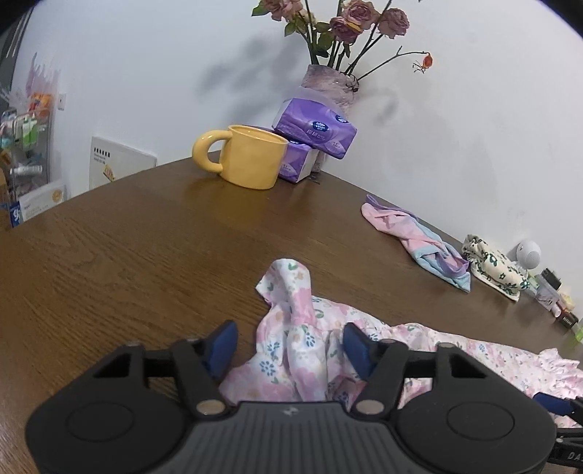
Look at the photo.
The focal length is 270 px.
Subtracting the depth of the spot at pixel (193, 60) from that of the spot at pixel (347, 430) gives -563 millimeters.
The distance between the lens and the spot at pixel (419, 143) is 580 millimeters.
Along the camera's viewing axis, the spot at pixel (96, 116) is 785 millimeters out.
